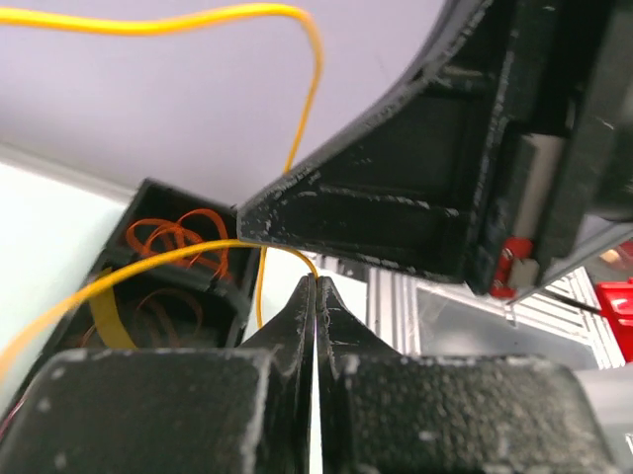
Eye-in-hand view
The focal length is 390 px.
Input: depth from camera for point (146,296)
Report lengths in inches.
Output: 17.3
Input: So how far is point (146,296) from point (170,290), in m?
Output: 0.034
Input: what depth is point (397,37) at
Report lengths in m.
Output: 0.423
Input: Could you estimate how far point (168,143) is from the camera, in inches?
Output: 21.8
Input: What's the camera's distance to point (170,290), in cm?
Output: 43.0
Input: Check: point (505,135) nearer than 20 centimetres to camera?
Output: Yep.
